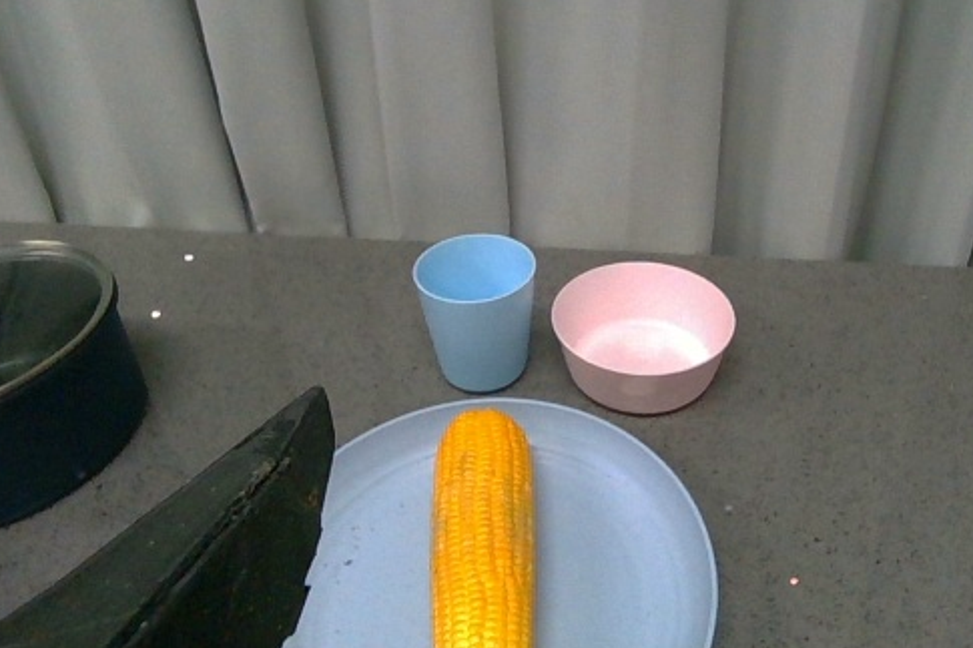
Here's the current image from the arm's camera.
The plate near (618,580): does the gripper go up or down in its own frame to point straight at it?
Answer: down
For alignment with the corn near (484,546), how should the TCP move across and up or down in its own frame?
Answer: 52 mm left and 243 mm down
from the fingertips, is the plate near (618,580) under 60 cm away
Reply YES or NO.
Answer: YES
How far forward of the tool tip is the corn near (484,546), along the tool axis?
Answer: about 170 mm
